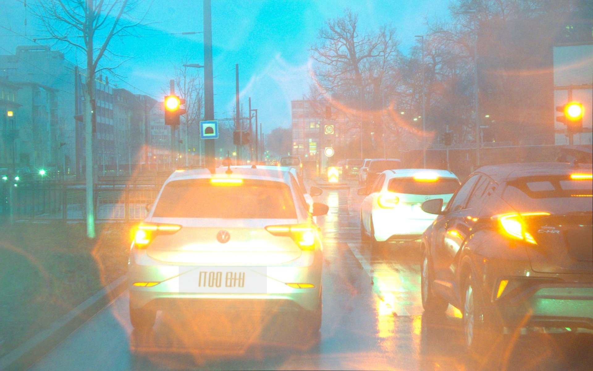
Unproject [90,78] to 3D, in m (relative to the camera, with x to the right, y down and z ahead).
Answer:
(-3.53, -1.76, 18.27)

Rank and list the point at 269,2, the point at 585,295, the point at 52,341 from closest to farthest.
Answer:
the point at 585,295 → the point at 52,341 → the point at 269,2

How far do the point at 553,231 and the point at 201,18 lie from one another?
28.7 meters

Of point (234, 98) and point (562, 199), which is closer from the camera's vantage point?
point (562, 199)

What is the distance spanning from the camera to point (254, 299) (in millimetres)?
8790

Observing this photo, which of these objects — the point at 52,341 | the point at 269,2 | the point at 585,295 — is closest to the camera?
the point at 585,295

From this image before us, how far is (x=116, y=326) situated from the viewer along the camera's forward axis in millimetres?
8696

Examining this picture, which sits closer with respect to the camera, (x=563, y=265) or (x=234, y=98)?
(x=563, y=265)

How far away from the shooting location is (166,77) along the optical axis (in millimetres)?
35309

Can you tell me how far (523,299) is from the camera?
746 cm

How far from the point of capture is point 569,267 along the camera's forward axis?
737 centimetres

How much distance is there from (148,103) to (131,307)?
26871 millimetres

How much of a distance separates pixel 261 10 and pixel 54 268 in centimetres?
2263

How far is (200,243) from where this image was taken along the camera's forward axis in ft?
29.1

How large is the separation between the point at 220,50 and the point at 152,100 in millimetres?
2819

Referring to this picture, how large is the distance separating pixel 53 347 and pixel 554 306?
3.86 metres

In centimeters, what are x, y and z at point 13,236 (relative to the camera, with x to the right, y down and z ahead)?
(-537, 103, 2017)

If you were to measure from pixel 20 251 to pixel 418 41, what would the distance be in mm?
7192

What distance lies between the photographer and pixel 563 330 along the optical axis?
7324 millimetres

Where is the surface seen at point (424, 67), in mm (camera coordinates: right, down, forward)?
(2120, -1851, 17313)

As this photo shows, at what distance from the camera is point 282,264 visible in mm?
8873

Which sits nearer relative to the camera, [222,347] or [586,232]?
[586,232]

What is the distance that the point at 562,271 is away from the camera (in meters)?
7.40
